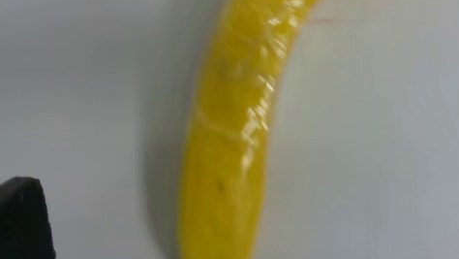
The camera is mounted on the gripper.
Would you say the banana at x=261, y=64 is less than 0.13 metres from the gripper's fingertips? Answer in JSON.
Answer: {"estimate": true}
